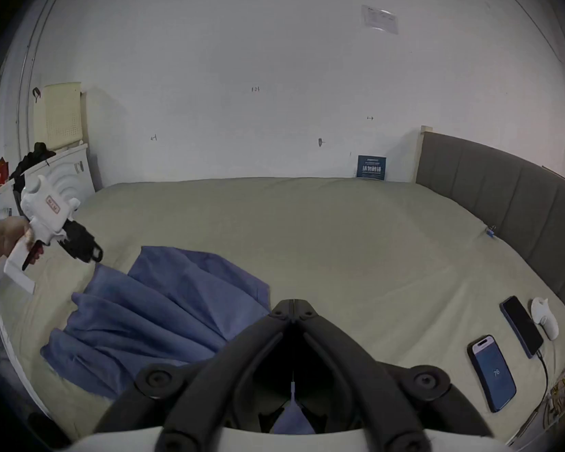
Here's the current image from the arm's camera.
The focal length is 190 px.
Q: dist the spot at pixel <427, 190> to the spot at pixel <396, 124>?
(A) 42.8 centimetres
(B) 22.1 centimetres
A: (A) 42.8 centimetres
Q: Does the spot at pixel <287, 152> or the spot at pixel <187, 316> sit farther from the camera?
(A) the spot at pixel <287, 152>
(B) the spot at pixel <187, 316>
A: (A) the spot at pixel <287, 152>
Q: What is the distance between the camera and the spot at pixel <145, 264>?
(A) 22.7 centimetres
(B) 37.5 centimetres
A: (B) 37.5 centimetres
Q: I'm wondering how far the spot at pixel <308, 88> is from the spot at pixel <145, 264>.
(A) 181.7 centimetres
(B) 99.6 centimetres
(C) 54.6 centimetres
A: (B) 99.6 centimetres
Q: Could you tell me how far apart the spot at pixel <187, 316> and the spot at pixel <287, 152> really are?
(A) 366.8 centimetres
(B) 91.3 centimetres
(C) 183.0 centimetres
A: (B) 91.3 centimetres
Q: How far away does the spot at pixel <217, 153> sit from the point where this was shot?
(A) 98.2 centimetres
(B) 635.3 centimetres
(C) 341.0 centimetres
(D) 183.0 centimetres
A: (A) 98.2 centimetres
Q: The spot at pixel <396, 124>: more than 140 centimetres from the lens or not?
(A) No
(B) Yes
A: (A) No
